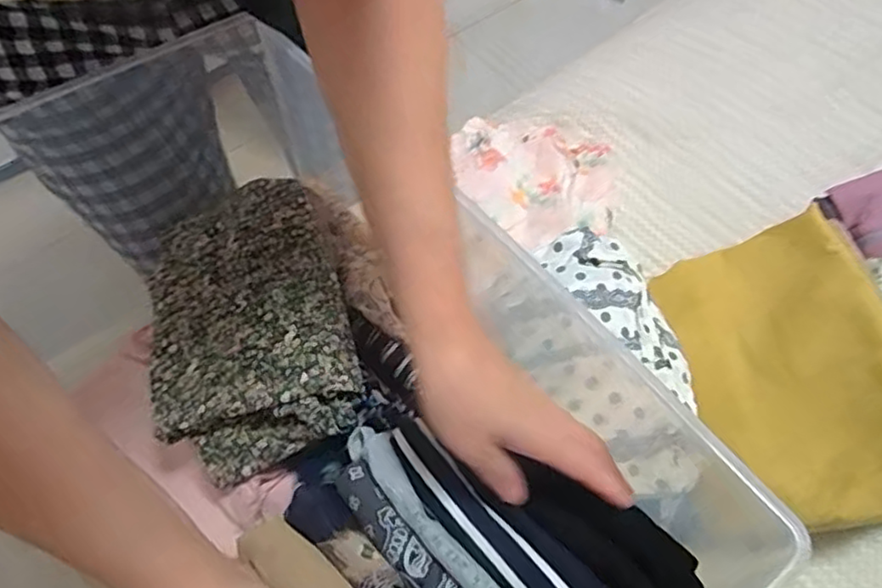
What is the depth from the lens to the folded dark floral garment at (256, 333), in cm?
50.2
